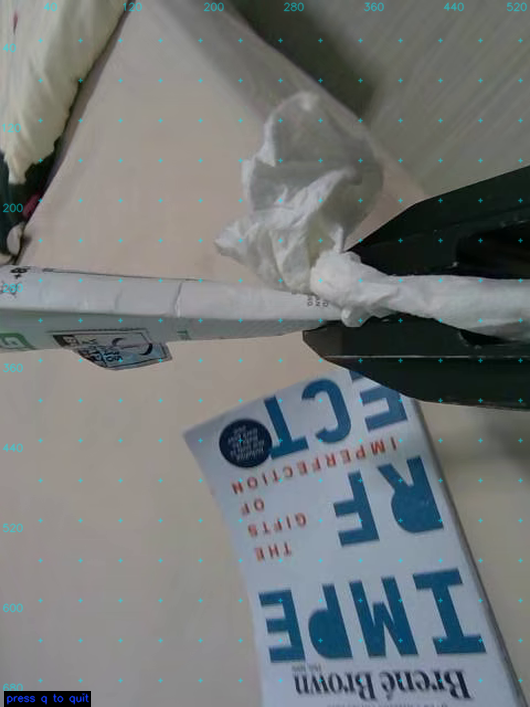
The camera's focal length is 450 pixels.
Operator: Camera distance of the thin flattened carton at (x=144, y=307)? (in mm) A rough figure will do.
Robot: 87
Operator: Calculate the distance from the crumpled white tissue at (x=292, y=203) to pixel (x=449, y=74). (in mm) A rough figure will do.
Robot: 927
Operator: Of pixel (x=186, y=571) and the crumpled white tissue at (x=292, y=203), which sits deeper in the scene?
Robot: pixel (x=186, y=571)
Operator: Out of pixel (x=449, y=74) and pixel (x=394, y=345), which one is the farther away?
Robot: pixel (x=449, y=74)
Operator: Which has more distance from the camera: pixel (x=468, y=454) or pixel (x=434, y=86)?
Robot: pixel (x=434, y=86)
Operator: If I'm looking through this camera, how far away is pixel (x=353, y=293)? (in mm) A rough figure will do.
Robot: 70
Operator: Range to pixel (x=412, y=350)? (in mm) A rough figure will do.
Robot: 66
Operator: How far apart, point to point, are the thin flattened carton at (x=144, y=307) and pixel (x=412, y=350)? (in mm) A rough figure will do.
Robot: 50
